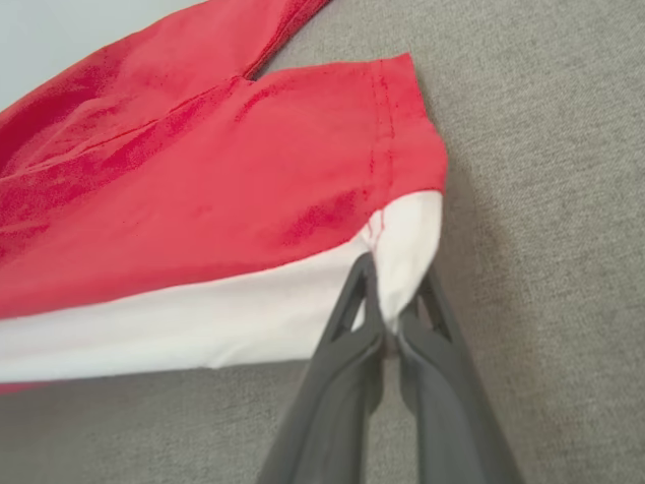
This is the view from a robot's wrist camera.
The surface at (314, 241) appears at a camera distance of 173 mm.
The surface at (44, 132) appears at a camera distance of 355 mm.
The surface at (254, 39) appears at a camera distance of 298 mm.
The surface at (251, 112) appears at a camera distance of 246 mm.
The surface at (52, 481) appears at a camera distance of 210 mm.
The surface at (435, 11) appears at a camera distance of 228 mm.
